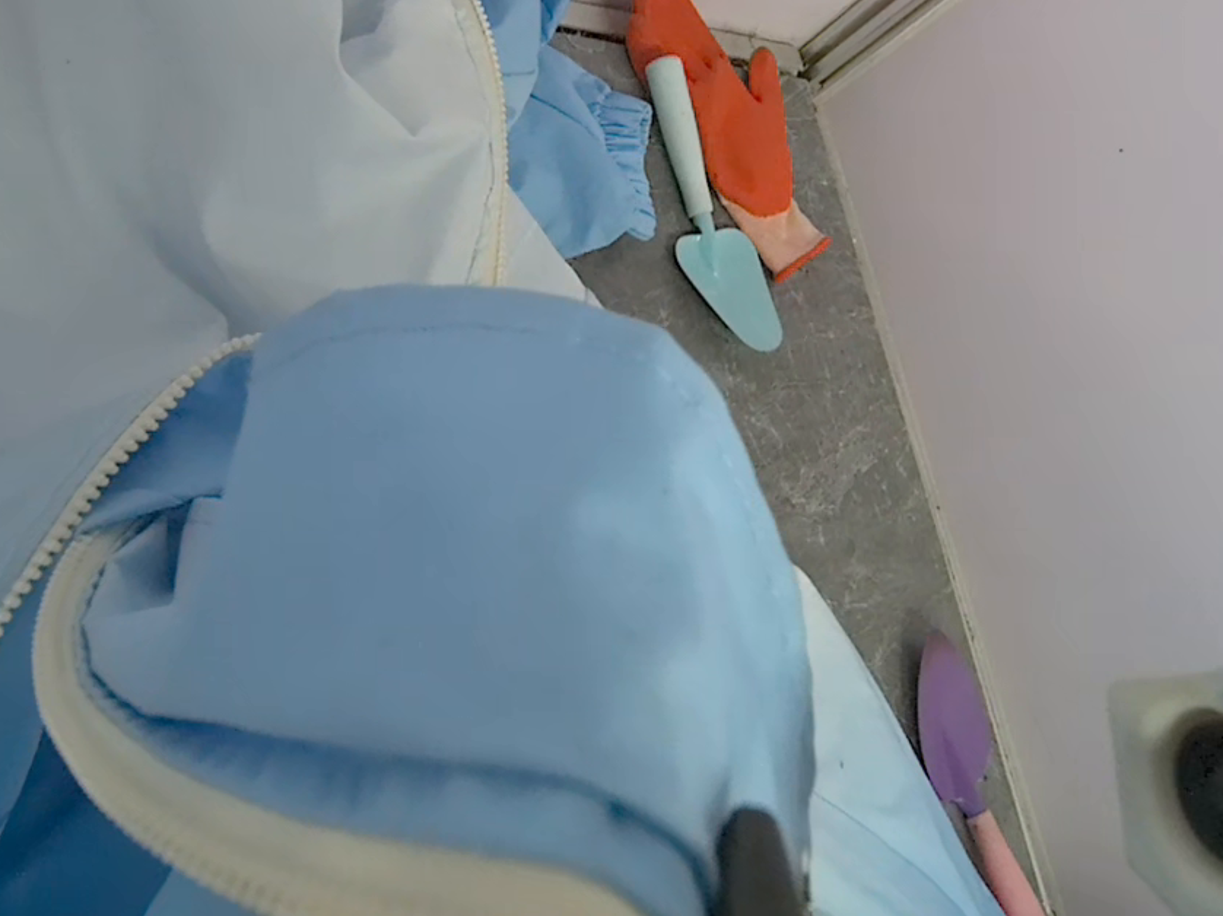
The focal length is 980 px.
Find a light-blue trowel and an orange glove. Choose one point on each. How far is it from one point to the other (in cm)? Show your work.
Light-blue trowel: pixel (721, 263), depth ≈ 65.9 cm
Orange glove: pixel (740, 104), depth ≈ 70.6 cm
Difference in the image plane ≈ 11.0 cm
Depth difference = 70.6 - 65.9 = 4.7 cm
Straight-line distance = sqrt(difference in the image plane^2 + depth difference^2) = sqrt(11.0^2 + 4.7^2) = 12.0 cm
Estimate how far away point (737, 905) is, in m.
0.080
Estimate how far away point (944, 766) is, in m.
0.646
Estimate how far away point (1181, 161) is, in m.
0.641
